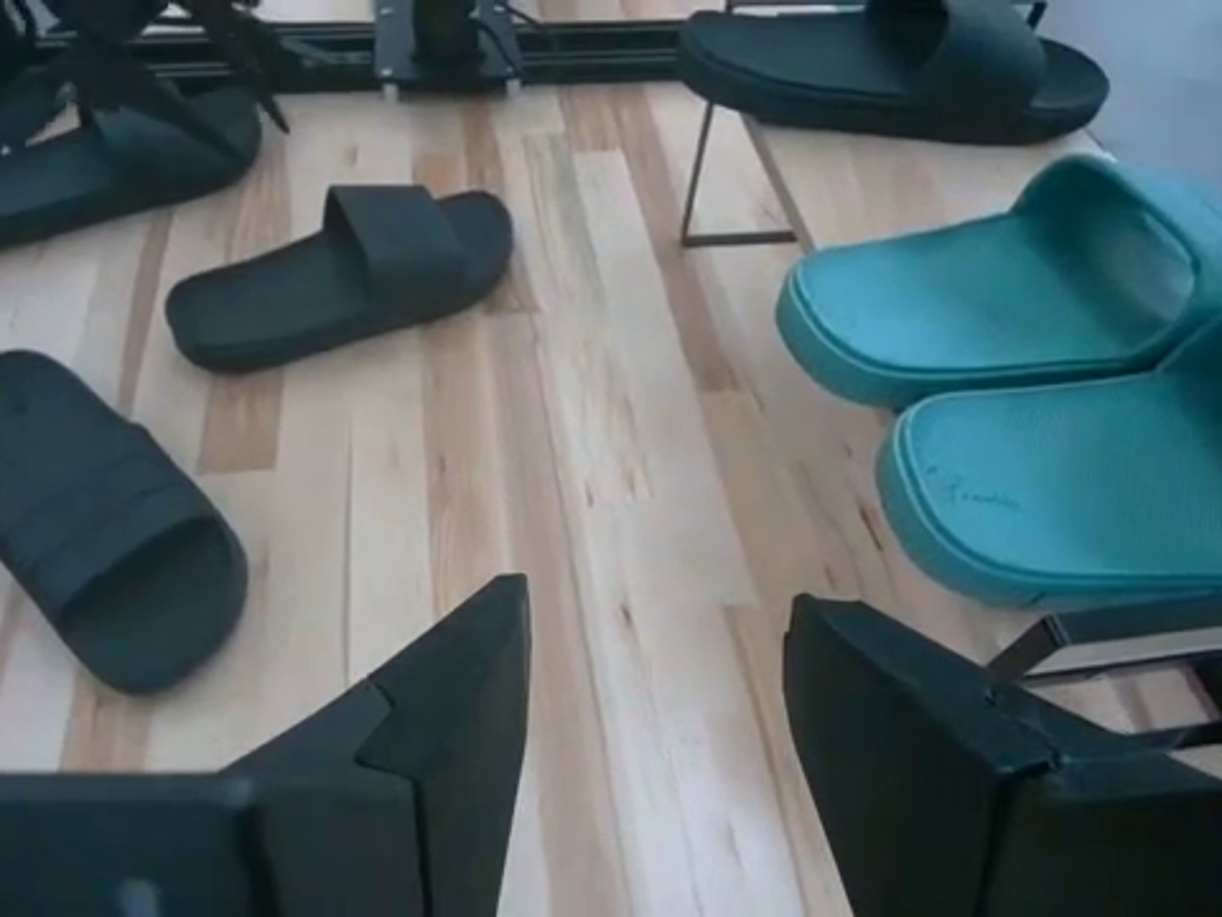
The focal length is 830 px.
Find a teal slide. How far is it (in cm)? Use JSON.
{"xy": [1042, 294], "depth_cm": 35.5}
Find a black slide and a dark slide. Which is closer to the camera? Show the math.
Black slide: at (113, 543), depth ≈ 39.4 cm
Dark slide: at (917, 67), depth ≈ 43.9 cm
Compare the depths: 39.4 < 43.9
Answer: black slide
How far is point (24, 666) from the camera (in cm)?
41.0
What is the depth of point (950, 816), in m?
0.066
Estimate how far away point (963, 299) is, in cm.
34.9
